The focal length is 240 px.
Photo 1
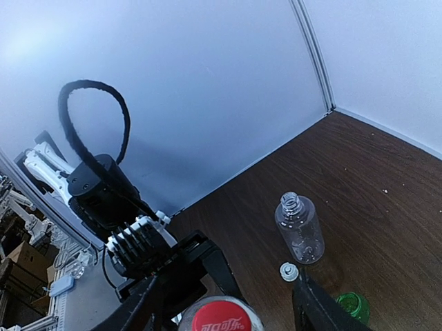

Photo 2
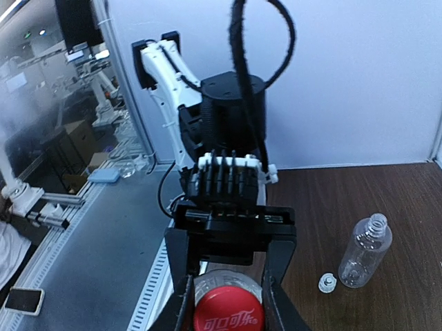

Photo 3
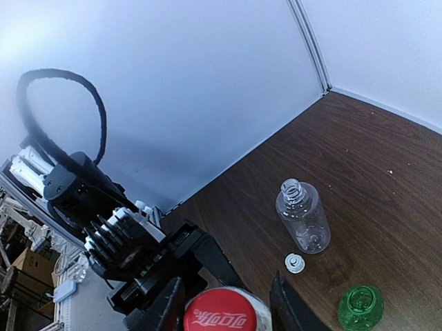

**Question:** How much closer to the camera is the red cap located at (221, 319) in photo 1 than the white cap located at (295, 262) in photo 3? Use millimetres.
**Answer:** 282

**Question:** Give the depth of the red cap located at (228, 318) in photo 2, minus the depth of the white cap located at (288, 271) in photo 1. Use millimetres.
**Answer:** -318

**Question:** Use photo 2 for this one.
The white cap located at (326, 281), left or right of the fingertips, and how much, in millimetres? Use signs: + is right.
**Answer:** 185

